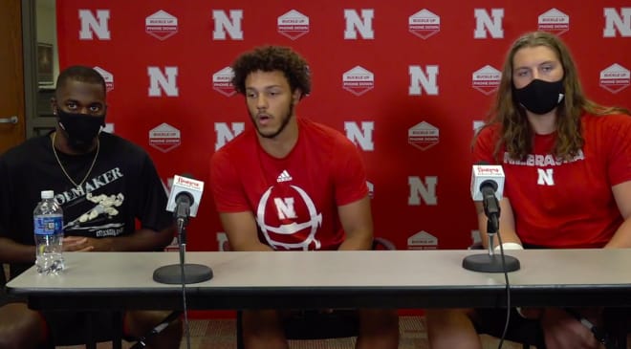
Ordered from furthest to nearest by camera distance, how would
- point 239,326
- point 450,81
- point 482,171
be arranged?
point 450,81
point 239,326
point 482,171

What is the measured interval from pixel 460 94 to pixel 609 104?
0.75m

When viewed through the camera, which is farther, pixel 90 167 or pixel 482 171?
pixel 90 167

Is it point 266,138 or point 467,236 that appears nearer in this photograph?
point 266,138

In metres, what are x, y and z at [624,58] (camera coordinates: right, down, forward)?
(1.53, -0.57, 3.28)

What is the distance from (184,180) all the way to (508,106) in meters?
1.32

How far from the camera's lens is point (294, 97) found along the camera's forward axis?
256 centimetres

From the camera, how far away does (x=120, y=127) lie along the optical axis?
3.29 m

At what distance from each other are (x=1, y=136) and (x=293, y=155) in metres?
2.65

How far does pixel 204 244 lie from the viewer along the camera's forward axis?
338 centimetres

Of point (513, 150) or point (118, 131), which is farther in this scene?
point (118, 131)

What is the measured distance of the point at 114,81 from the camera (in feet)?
10.7

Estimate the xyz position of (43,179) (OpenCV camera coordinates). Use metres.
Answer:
(-0.99, 0.02, 2.42)

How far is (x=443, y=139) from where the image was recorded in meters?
3.32

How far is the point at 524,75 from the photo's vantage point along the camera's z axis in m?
2.35

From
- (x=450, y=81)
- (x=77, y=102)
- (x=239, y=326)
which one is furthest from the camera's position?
(x=450, y=81)

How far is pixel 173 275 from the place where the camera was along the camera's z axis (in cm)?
165

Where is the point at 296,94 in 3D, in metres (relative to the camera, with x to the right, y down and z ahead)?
(-0.07, -0.31, 2.59)

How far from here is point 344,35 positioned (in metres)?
3.26

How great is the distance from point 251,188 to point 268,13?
3.91 ft

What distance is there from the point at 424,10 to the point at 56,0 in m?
1.79

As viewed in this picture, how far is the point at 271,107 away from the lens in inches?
95.4

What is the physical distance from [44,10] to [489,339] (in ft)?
11.9
